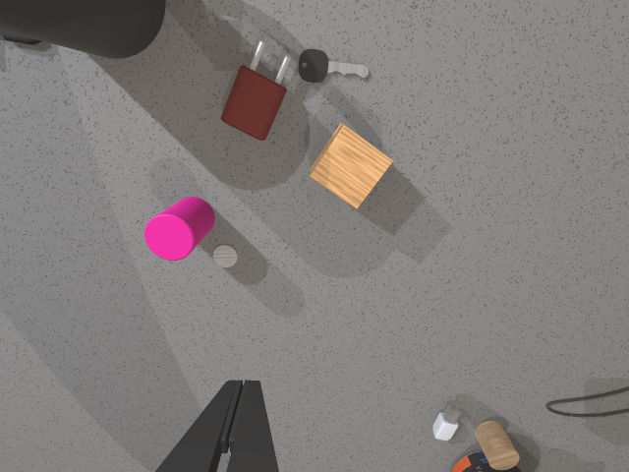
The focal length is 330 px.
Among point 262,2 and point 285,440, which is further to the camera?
point 285,440

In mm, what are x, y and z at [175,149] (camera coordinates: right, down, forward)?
(-108, -67, 259)

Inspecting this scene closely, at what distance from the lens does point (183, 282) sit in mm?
299

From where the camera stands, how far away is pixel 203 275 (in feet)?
0.97

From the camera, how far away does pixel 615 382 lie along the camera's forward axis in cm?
33.3

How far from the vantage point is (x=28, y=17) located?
14.6 cm

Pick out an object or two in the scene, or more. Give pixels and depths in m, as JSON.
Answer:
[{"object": "coin", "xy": [225, 256], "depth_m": 0.287}, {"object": "block", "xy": [349, 166], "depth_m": 0.222}, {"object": "cylinder", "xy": [179, 228], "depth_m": 0.226}, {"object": "plug", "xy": [255, 98], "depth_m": 0.229}, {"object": "key", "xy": [325, 67], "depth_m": 0.235}]

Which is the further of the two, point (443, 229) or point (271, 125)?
point (443, 229)

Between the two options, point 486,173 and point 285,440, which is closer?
point 486,173

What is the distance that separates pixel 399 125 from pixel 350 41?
67mm

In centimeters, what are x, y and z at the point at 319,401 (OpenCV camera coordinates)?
(0.6, 17.1, 34.5)

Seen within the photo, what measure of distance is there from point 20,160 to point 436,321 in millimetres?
374

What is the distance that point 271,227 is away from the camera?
0.918ft

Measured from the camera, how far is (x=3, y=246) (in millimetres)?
288

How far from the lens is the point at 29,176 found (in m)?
0.27

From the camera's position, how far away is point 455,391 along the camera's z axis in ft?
1.11

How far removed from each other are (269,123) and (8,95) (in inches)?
7.68

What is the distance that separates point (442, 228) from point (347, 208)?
0.08m
